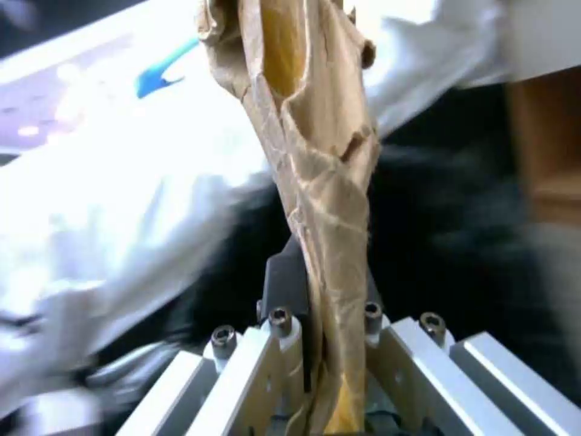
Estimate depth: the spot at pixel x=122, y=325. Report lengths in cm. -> 52.6 cm.
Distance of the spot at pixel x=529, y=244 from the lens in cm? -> 67.9 cm.
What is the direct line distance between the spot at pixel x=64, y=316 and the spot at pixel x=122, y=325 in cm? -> 8.6 cm.
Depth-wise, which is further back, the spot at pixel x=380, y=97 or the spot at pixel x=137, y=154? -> The spot at pixel x=380, y=97.
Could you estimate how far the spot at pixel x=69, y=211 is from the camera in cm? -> 46.0 cm.
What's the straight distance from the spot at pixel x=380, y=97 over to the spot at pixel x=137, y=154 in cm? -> 46.3 cm.
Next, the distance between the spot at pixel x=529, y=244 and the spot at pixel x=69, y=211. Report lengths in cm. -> 91.7 cm.
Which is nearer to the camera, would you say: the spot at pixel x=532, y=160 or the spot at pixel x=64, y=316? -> The spot at pixel x=64, y=316.
